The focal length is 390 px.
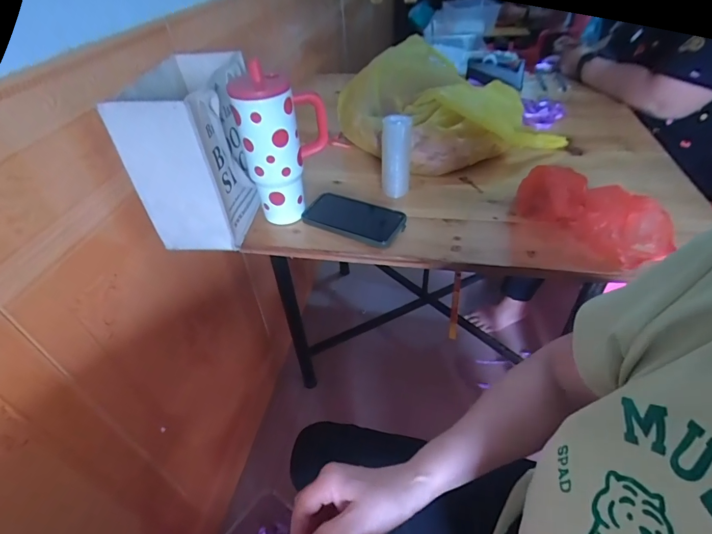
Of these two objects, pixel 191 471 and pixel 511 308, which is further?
pixel 511 308

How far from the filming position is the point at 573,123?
2.941ft

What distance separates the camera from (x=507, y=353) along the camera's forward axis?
1108mm

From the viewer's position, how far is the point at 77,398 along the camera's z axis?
1.711ft

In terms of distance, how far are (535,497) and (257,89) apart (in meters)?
0.546

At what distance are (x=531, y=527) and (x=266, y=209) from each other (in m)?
0.527

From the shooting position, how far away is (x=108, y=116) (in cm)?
47.3

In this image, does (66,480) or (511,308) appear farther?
(511,308)

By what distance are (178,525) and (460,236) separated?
30.87 inches

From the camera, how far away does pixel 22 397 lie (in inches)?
17.48

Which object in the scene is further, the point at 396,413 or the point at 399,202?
the point at 396,413

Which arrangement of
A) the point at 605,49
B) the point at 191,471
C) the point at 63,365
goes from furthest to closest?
1. the point at 605,49
2. the point at 191,471
3. the point at 63,365

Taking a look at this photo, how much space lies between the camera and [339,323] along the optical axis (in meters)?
1.621

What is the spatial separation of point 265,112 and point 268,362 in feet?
2.841

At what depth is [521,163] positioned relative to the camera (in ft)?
2.559

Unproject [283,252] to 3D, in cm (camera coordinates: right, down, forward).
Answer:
(-11.4, -2.3, 61.2)

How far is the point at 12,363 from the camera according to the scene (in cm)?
43.0

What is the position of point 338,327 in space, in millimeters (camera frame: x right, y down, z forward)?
(-73, 253, 1628)

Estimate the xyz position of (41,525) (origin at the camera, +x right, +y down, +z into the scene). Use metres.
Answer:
(-0.393, 0.323, 0.485)

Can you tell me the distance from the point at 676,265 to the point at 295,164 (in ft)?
1.552

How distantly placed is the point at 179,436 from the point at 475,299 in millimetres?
1022

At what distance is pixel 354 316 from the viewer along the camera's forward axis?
1610mm

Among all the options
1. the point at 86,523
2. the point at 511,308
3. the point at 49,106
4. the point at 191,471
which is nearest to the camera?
the point at 49,106
